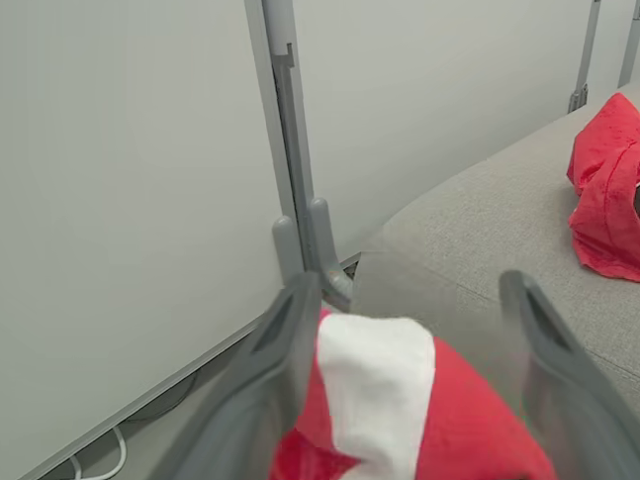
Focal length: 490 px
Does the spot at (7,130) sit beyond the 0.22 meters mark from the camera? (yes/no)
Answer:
yes
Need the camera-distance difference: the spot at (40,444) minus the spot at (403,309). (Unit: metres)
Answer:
around 0.153 meters
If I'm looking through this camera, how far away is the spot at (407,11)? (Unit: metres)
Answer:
around 0.848 meters
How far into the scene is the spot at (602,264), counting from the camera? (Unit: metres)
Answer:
around 0.425 meters
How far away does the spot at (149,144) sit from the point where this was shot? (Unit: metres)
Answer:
around 0.653 meters
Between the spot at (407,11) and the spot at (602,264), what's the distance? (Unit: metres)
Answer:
around 0.615 meters
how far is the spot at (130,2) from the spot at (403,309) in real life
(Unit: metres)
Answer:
around 0.454 meters
